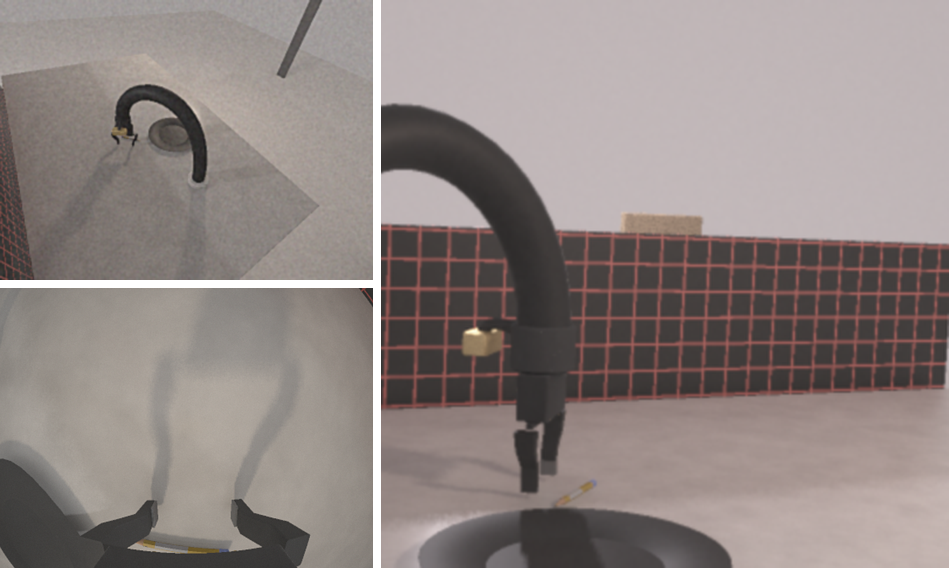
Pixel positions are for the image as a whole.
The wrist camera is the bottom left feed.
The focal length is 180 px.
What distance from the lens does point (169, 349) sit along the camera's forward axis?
0.141 metres

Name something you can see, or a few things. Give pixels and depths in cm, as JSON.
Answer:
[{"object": "pencil", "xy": [178, 548], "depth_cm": 13.6}, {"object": "plate", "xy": [33, 527], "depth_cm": 14.2}]

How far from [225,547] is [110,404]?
0.171 metres

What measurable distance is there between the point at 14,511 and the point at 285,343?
0.393 meters

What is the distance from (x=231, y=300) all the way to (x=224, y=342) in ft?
0.173

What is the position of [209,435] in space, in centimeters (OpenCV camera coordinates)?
(1.8, 0.6, 14.1)

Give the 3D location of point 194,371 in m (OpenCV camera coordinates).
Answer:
(0.006, -0.047, 0.141)

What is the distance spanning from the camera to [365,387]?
0.448 ft

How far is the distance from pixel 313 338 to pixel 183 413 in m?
0.162

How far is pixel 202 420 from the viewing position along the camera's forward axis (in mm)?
141

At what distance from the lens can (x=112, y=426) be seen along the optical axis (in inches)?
5.61

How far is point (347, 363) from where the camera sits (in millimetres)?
137

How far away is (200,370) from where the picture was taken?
0.141 m

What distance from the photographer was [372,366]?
0.136 m

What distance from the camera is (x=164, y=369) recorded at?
141 mm
